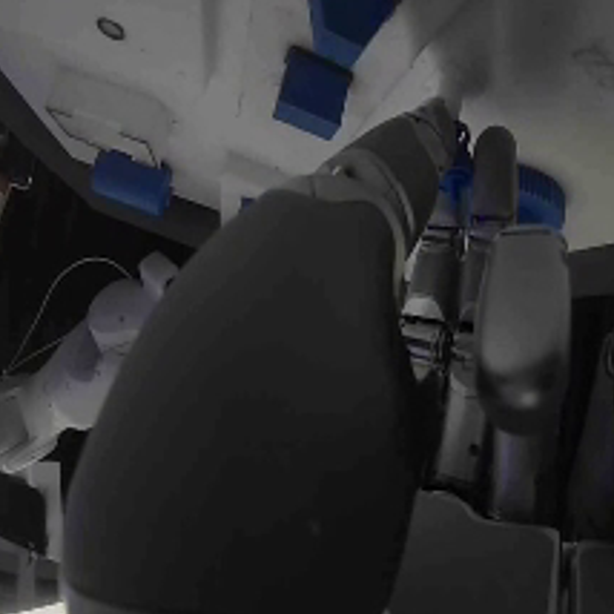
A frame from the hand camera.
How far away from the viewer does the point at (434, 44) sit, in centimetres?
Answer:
10.7 cm.
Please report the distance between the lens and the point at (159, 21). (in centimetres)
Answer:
12.3 cm.
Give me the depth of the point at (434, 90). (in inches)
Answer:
5.0 in.
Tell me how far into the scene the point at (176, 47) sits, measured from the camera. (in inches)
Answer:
5.3 in.
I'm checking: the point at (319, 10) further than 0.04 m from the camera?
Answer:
Yes.
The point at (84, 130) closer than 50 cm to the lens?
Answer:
Yes.
